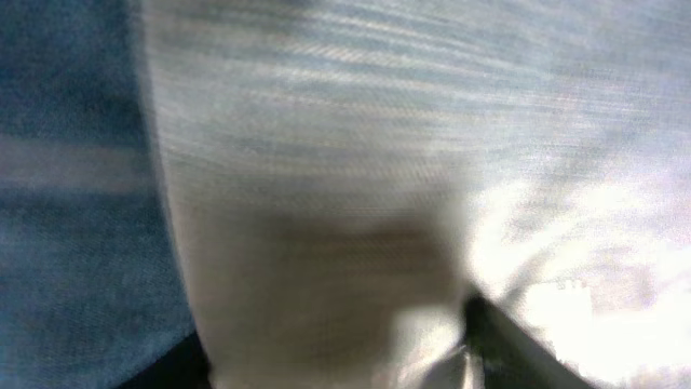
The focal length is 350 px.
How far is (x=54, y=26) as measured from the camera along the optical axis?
91 mm

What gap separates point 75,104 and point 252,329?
7.8 cm

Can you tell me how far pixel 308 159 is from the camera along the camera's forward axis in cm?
10.4

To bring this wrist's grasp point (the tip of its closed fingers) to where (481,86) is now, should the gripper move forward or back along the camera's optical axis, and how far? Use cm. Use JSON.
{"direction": "forward", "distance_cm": 2.3}

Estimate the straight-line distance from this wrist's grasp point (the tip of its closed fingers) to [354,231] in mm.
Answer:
26

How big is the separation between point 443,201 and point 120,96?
10.1cm

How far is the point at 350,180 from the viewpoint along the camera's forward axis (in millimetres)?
107

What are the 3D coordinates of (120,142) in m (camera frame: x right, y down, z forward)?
(-0.062, -0.014, 0.097)

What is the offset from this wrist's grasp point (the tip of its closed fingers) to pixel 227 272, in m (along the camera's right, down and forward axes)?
(-0.032, -0.012, 0.004)

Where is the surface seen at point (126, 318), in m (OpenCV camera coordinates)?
(-0.065, 0.038, 0.104)

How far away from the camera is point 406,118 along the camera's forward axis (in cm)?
11.2

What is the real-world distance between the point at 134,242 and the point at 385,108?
85mm

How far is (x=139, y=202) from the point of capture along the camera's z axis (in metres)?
0.10

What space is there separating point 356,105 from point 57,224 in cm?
9.4

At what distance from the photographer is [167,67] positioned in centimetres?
9.3

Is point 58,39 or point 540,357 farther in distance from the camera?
point 58,39

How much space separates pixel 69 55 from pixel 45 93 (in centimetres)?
1.2

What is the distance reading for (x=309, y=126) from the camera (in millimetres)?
104

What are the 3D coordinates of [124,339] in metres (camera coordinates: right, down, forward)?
(-0.067, 0.045, 0.106)

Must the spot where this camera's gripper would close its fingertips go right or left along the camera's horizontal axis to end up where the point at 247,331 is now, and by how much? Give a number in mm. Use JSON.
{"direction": "left", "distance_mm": 24}

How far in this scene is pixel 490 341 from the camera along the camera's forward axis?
0.250 feet

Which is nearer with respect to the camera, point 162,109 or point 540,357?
point 540,357

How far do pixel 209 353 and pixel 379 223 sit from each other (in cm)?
5.9

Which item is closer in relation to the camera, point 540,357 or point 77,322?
point 540,357

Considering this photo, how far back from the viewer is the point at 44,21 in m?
0.09
